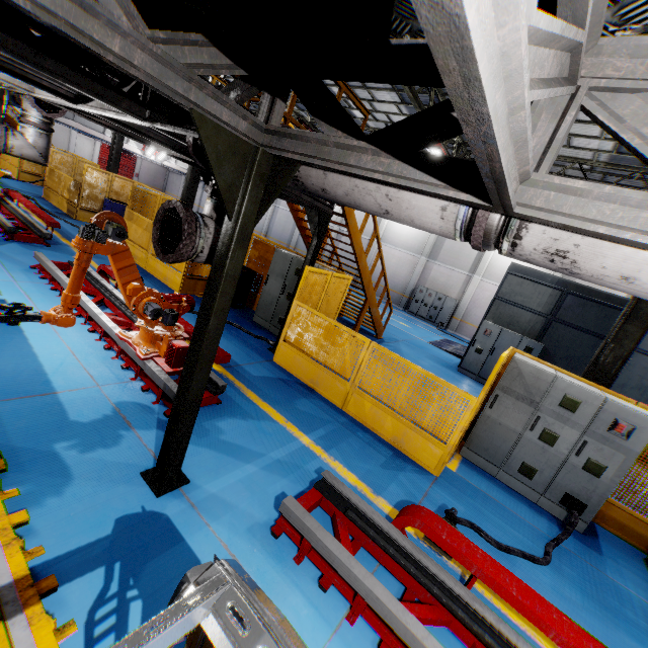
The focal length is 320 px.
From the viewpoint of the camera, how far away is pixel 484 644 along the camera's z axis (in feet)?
9.30

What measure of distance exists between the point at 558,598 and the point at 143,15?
763 cm

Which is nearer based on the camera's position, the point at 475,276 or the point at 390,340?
the point at 390,340

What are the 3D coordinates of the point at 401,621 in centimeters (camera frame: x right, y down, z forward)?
(62, 237, 258)

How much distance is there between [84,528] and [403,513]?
303cm

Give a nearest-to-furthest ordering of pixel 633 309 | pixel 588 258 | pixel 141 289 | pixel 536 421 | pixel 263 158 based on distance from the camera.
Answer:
pixel 588 258 → pixel 263 158 → pixel 141 289 → pixel 536 421 → pixel 633 309

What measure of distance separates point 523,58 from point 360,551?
4123 millimetres

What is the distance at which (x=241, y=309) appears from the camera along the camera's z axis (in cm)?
1006

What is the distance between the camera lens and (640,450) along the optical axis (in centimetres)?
490

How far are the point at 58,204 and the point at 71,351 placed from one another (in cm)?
1343

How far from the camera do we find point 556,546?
470 centimetres

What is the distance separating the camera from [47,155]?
6.76 meters

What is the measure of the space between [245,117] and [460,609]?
4.58 metres

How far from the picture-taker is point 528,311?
11914 millimetres

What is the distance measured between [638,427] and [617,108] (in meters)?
5.48

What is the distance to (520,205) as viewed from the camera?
166cm

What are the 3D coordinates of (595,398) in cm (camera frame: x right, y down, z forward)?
(435, 119, 518)

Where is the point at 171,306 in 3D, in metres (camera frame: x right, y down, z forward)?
(-2.38, -0.28, 5.07)

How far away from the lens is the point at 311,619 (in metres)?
2.71

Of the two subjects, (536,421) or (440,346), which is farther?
(440,346)

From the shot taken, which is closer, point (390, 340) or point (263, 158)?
point (263, 158)

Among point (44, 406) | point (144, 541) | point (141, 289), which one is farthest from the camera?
point (141, 289)

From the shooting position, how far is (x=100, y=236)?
3.86 m
